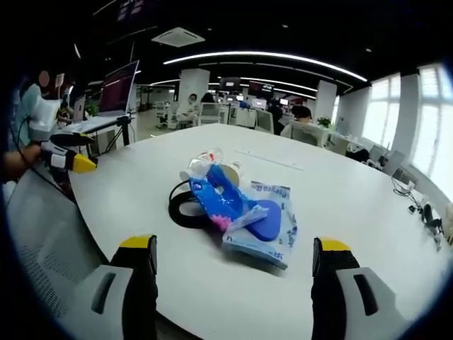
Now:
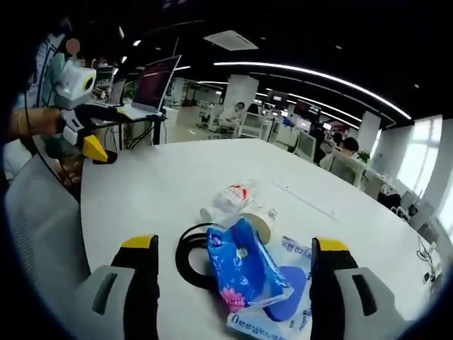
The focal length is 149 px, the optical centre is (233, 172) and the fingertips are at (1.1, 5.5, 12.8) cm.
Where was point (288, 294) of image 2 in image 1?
[265, 209]
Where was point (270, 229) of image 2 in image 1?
[237, 174]
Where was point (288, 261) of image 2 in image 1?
[260, 197]
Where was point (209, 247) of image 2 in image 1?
[193, 191]
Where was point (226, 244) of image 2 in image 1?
[206, 187]
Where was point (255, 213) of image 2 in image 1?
[222, 164]
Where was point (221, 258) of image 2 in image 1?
[204, 196]
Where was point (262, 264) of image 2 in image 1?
[237, 194]
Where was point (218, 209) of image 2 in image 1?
[194, 172]
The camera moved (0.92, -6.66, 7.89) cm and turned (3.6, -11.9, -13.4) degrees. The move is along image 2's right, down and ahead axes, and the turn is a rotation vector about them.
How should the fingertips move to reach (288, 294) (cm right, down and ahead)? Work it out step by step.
Same point in image 1: (265, 209)
Lens distortion: too large to triangulate
Estimated depth: about 13.3 cm
Right of the camera: about 7.1 cm
Down from the camera: about 15.5 cm
From the fingertips = (right, down, depth) - fingertips = (7.1, 15.5, 13.3) - (1.1, 5.5, 12.8) = (6.0, 10.0, 0.5) cm
Would the fingertips close on that exact spot? no
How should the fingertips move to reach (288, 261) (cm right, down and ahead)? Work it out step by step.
Same point in image 1: (260, 197)
Lens distortion: too large to triangulate
Estimated depth: about 23.1 cm
Right of the camera: about 10.4 cm
Down from the camera: about 16.8 cm
From the fingertips = (right, down, depth) - fingertips = (10.4, 16.8, 23.1) - (1.1, 5.5, 12.8) = (9.3, 11.3, 10.3) cm
Would the fingertips close on that exact spot? no
